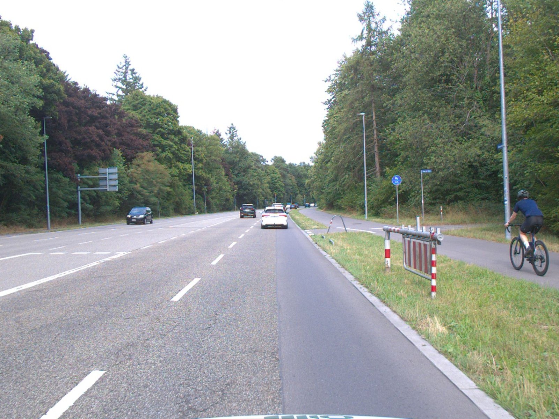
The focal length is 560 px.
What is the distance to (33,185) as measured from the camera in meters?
45.8

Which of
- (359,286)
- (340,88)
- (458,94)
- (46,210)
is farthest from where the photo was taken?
(340,88)

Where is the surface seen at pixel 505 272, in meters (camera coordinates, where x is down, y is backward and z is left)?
(1.26, -11.80, -4.72)

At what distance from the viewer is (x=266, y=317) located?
8.00m

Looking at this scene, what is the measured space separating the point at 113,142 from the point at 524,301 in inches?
2431

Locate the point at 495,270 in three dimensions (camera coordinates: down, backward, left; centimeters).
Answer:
(123, -1195, -458)

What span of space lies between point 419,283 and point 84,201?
5093 centimetres

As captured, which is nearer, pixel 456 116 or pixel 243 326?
pixel 243 326

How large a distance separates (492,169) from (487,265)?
26066 mm

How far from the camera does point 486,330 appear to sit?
265 inches

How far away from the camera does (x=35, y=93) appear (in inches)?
1466

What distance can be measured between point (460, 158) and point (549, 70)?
16.0 meters

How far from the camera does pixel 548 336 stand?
6.96 m

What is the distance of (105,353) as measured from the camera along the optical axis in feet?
20.0

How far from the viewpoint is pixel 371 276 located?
469 inches

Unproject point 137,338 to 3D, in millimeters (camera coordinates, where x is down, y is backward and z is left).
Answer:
(1465, -6703, 1680)

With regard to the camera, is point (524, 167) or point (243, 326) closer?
point (243, 326)

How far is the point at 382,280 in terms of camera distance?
11.3m

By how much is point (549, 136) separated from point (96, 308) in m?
15.2

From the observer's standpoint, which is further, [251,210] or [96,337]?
[251,210]

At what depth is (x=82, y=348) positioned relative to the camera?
6.30m

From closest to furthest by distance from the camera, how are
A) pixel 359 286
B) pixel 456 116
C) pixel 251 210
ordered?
pixel 359 286 < pixel 456 116 < pixel 251 210

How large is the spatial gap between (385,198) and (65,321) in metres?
39.6
